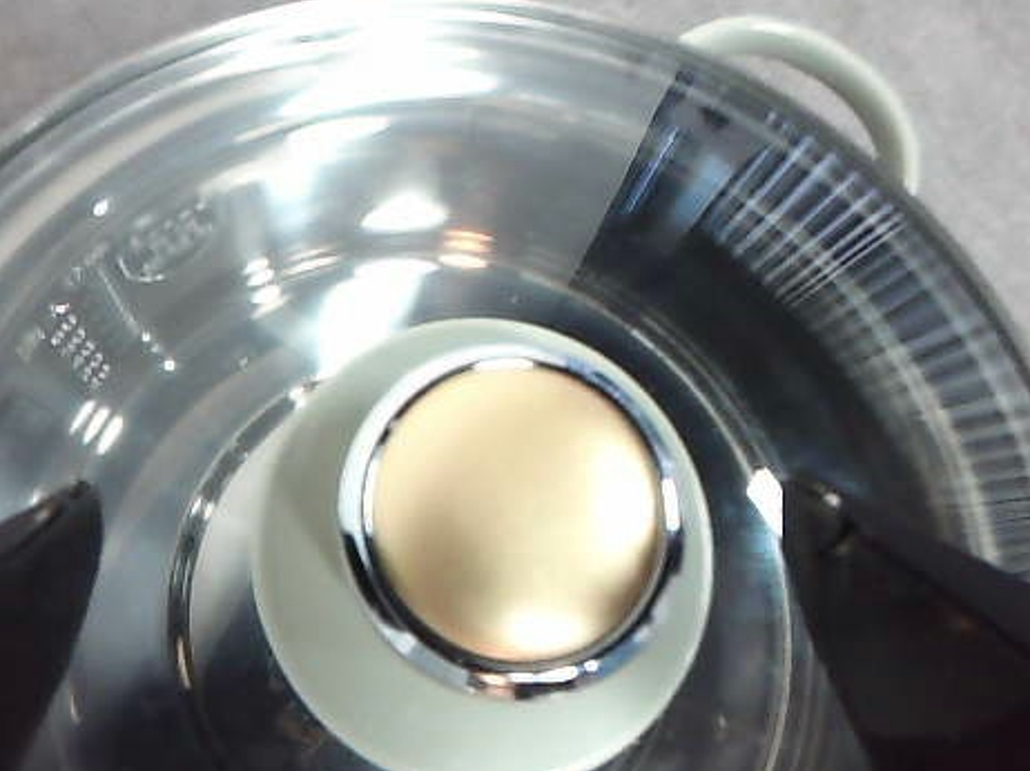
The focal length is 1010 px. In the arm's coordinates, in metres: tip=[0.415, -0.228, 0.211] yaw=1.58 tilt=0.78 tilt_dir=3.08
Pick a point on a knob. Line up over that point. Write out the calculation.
Knob: pixel (509, 547)
Spot straight below the gripper: (441, 508)
Offset right in the picture ≈ 0.008 m
Offset up in the picture ≈ -0.005 m
Picture right, in the arm's axes = (cos(yaw), sin(yaw)) = (cos(1.58), sin(1.58)) = (-0.009, 1.000)
Picture up, in the arm's axes = (-sin(yaw), cos(yaw)) = (-1.000, -0.009)
Move = offset right × picture right + offset up × picture up = 0.008 × (-0.009, 1.000) + (-0.005) × (-1.000, -0.009) = (0.005, 0.008) m
New position = tip + move = (0.415, -0.228) + (0.005, 0.008) = (0.420, -0.220) m
Length of the move = √(0.005² + 0.008²) = 0.009 m
Lined up to begin with (within 0.02 m)? 0.009 < 0.02, so yes
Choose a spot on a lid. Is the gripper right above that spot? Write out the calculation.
Lid: pixel (203, 259)
Spot straight below the gripper: (441, 508)
Offset right in the picture ≈ -0.049 m
Offset up in the picture ≈ 0.074 m
Picture right, in the arm's axes = (cos(yaw), sin(yaw)) = (cos(1.58), sin(1.58)) = (-0.009, 1.000)
Picture up, in the arm's axes = (-sin(yaw), cos(yaw)) = (-1.000, -0.009)
Move = offset right × picture right + offset up × picture up = -0.049 × (-0.009, 1.000) + 0.074 × (-1.000, -0.009) = (-0.074, -0.050) m
New position = tip + move = (0.415, -0.228) + (-0.074, -0.050) = (0.341, -0.278) m
Length of the move = √((-0.074)² + (-0.050)²) = 0.089 m
Lined up (within 0.02 m)? 0.089 ≥ 0.02, so no
